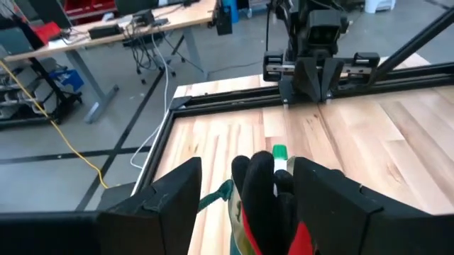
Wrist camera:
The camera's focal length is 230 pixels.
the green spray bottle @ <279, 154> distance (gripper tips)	11 cm
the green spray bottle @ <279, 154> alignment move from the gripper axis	right: 4 cm / down: 4 cm
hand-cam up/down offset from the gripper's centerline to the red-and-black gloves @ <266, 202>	down: 4 cm
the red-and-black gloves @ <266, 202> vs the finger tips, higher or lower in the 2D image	lower
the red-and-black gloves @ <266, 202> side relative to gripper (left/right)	right
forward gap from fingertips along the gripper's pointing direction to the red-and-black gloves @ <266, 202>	3 cm
